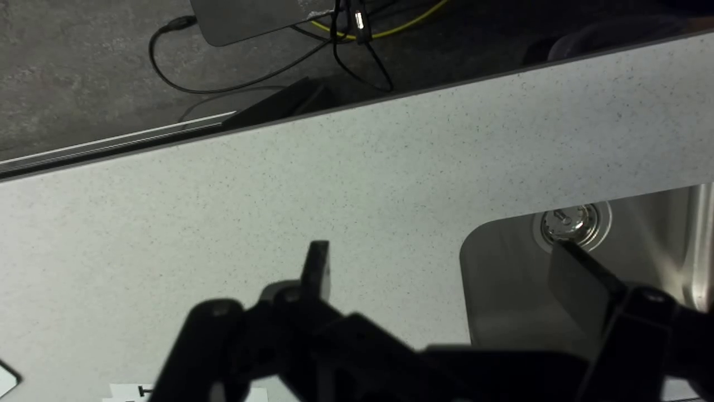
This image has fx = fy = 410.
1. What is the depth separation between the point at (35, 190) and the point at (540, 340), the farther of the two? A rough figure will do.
20 cm.
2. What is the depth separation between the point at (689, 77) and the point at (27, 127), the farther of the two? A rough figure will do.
98 cm.
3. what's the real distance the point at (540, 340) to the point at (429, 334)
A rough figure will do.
27 cm.
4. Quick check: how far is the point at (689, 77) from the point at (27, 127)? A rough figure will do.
174 cm.
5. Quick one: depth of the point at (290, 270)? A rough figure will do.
49 cm.
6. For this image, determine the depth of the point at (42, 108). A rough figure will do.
135 cm.
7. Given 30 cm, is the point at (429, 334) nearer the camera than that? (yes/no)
No.
